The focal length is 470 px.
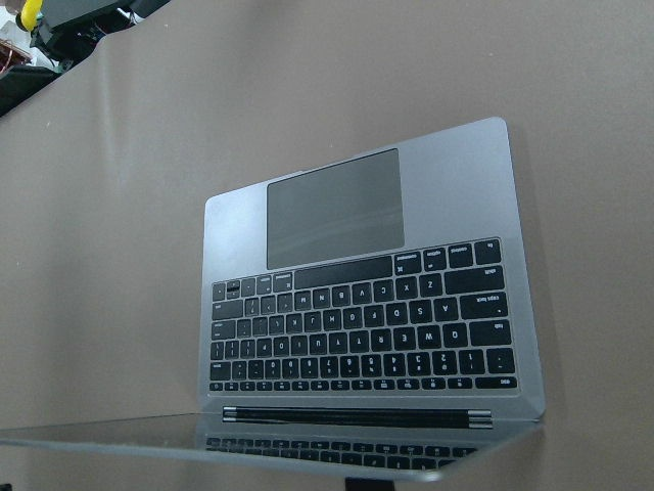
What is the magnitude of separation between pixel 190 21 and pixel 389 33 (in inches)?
11.55

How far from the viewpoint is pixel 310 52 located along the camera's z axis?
47.0 centimetres

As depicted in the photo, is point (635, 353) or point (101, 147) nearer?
point (635, 353)

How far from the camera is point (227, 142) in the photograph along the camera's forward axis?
50.7 centimetres

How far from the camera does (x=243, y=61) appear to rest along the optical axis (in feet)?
1.70

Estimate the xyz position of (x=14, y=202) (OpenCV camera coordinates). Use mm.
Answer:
(-492, -66, 740)

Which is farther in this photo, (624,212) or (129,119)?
(129,119)

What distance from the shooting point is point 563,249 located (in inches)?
12.35

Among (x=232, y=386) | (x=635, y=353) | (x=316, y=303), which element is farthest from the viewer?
(x=232, y=386)

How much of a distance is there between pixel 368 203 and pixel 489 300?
0.410 ft

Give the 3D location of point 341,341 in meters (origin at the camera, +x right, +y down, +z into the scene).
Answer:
(0.011, 0.077, 0.376)

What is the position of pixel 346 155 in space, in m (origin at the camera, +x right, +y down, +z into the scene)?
(0.017, -0.079, 0.422)

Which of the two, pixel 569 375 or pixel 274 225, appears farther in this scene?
pixel 274 225

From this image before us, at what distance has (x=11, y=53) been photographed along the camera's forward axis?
3.139 feet

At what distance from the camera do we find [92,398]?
0.54 metres

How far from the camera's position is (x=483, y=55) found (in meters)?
0.37

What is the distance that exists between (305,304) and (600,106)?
0.26 meters

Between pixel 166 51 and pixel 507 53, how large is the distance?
43.2 centimetres

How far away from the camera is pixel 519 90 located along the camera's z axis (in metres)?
0.35

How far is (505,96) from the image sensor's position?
35.6 centimetres

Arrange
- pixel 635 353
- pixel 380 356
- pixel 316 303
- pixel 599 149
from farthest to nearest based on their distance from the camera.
pixel 316 303 > pixel 380 356 > pixel 599 149 > pixel 635 353

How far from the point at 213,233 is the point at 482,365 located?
29.0cm

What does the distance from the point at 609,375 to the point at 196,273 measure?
37.3 cm
